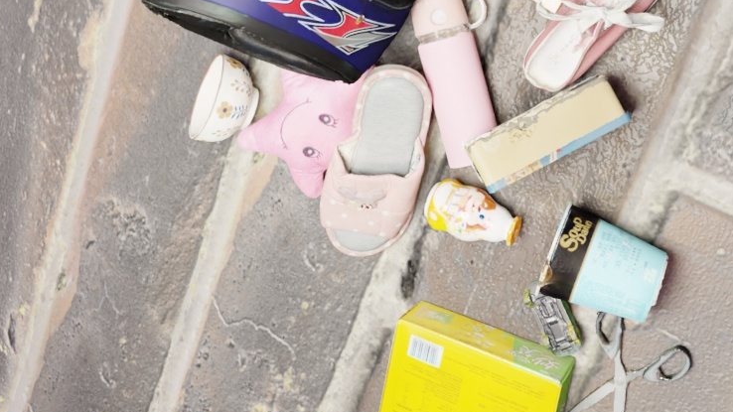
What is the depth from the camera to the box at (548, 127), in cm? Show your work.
Edges: (475, 170), (615, 95)
Real size across the line of sight ≈ 16.9 cm
Size in the image = √((615 - 475)² + (170 - 95)²) = 159 px
Focal length ≈ 910 px
Depth = focal length · real size / size in the image = 910 · 16.9 / 159 = 96.7 cm
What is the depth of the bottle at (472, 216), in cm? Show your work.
Edges: (427, 197), (519, 233)
Real size across the line of sight ≈ 11.4 cm
Size in the image = √((519 - 427)² + (233 - 197)²) = 99 px
Depth = focal length · real size / size in the image = 910 · 11.4 / 99 = 104.8 cm
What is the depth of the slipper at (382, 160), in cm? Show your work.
Edges: (403, 65), (352, 255)
Real size across the line of sight ≈ 22.9 cm
Size in the image = √((403 - 352)² + (255 - 65)²) = 197 px
Depth = focal length · real size / size in the image = 910 · 22.9 / 197 = 105.8 cm
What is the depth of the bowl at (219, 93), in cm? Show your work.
Edges: (234, 58), (207, 142)
Real size across the line of sight ≈ 11.2 cm
Size in the image = √((234 - 207)² + (142 - 58)²) = 88 px
Depth = focal length · real size / size in the image = 910 · 11.2 / 88 = 115.8 cm
